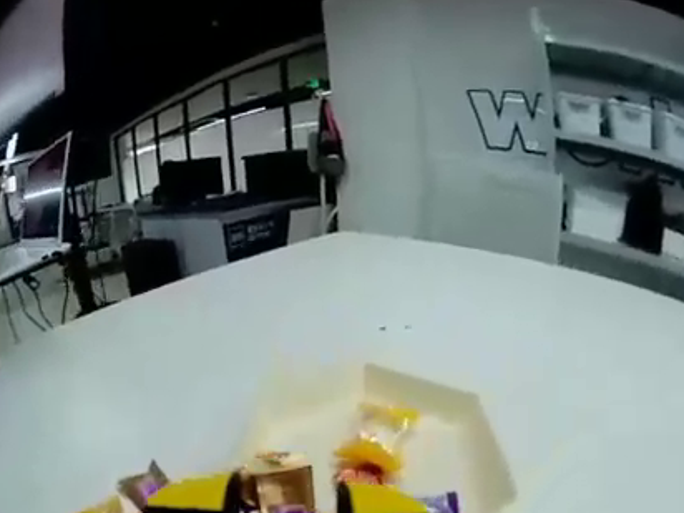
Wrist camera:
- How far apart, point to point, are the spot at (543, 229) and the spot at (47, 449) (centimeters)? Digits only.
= 114.4
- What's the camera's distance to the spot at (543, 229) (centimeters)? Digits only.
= 89.4
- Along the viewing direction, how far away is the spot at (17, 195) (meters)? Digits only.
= 3.840
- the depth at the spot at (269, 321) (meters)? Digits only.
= 0.499
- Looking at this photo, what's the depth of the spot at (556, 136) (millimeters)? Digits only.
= 1544
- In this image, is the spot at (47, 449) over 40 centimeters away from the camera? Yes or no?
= no
